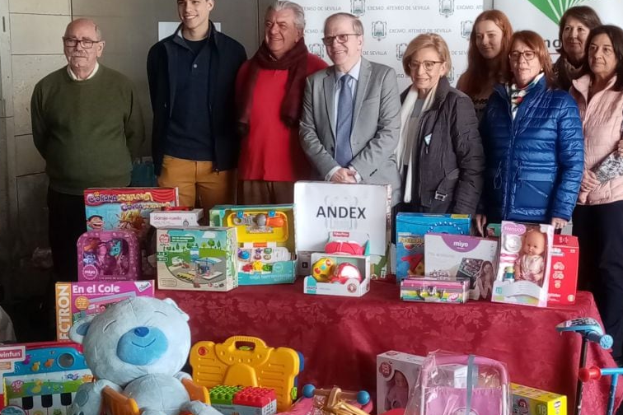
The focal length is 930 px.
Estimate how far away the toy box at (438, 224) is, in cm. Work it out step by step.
Edge pixels: (395, 232), (471, 232)
Real span ≈ 26.8 cm
Span in pixels = 471 - 395 = 76 px
Distance = focal length · real span / span in pixels = 930 · 26.8 / 76 = 327.9 cm
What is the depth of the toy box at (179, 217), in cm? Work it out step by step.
Edge pixels: (149, 219), (202, 217)
Real span ≈ 19.6 cm
Span in pixels = √((202 - 149)² + (219 - 217)²) = 53 px
Distance = focal length · real span / span in pixels = 930 · 19.6 / 53 = 343.9 cm
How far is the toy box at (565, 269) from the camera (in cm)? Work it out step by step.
Edge pixels: (566, 234), (561, 305)
Real span ≈ 24.0 cm
Span in pixels = √((566 - 561)² + (305 - 234)²) = 71 px
Distance = focal length · real span / span in pixels = 930 · 24.0 / 71 = 314.4 cm
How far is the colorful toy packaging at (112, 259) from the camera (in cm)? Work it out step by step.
Edge pixels: (77, 256), (140, 256)
Real span ≈ 23.1 cm
Span in pixels = 140 - 77 = 63 px
Distance = focal length · real span / span in pixels = 930 · 23.1 / 63 = 341.0 cm
